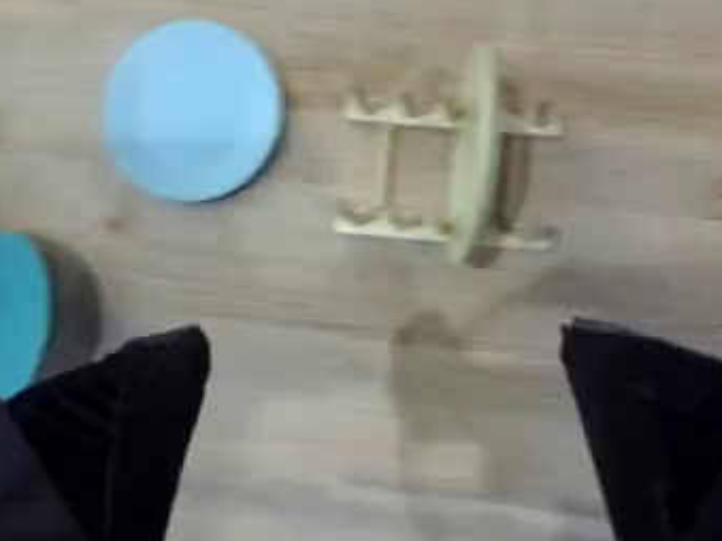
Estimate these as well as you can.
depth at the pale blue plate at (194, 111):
493 millimetres.
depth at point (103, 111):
507 millimetres.
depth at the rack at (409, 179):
474 millimetres.
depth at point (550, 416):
455 millimetres.
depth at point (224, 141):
488 millimetres.
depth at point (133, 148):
496 millimetres.
